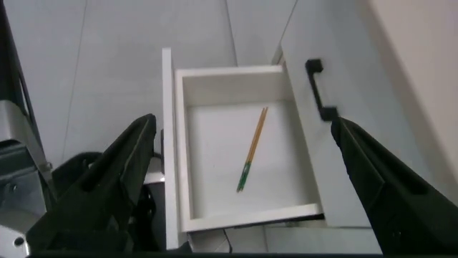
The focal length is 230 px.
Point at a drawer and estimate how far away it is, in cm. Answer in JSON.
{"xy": [214, 178], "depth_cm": 54.7}
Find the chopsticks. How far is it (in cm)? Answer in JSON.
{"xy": [252, 146], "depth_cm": 58.1}
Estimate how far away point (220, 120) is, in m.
0.604
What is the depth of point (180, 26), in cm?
119.6
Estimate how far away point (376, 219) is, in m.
0.086
